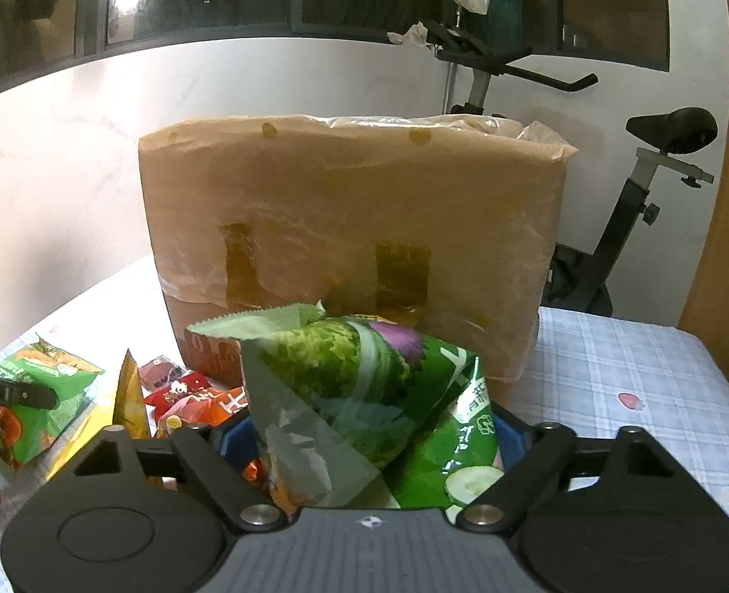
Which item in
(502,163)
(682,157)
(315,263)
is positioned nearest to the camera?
(502,163)

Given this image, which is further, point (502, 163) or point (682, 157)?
point (682, 157)

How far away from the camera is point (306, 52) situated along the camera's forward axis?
1.076m

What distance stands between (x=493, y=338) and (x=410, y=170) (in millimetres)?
95

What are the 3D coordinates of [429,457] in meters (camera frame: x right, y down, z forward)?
(0.020, 0.050, 0.109)

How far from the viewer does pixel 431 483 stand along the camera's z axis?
4.02 inches

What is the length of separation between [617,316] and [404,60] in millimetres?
1209

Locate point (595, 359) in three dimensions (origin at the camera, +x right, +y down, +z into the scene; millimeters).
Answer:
(248, 66, 351)

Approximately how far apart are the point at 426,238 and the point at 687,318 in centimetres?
52.8

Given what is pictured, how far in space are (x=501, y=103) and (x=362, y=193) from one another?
1371mm

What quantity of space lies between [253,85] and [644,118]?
1.099 m

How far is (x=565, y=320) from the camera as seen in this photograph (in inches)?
16.74

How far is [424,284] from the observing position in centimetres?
19.4

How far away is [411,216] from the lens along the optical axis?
0.588 feet

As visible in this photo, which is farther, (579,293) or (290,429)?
(579,293)

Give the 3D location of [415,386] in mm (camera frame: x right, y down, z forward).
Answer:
(16, 28, 114)

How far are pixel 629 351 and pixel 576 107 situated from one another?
3.303 ft

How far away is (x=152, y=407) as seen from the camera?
0.928 feet

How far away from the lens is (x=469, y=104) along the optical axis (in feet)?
3.478

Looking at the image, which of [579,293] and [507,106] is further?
[507,106]

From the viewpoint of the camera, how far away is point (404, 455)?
11.4 cm

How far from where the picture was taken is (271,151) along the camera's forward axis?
0.193 m

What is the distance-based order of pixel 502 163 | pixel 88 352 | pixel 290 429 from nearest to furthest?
pixel 290 429, pixel 502 163, pixel 88 352
